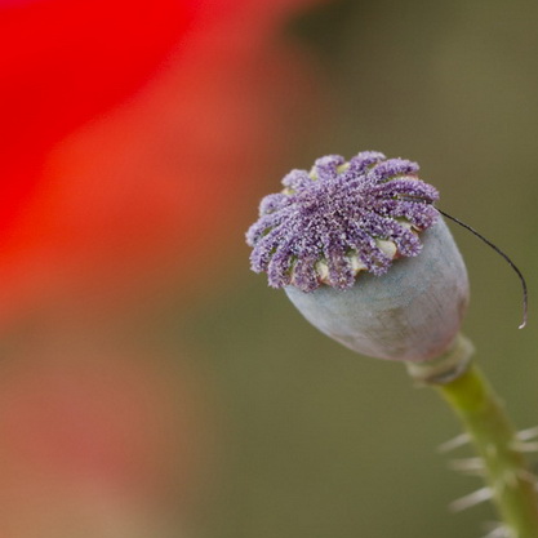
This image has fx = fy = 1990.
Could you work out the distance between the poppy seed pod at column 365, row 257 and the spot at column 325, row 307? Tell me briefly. 0.4 centimeters
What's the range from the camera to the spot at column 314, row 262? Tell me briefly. It's 11.9 centimeters away.
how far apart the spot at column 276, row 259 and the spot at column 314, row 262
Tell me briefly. Straight line: 0.3 centimeters.
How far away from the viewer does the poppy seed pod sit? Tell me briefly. It's roughly 11.9 centimeters from the lens.
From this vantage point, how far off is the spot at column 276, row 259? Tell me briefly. Estimated at 12.1 centimeters.
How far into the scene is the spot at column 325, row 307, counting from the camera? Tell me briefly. Roughly 12.0 centimeters.
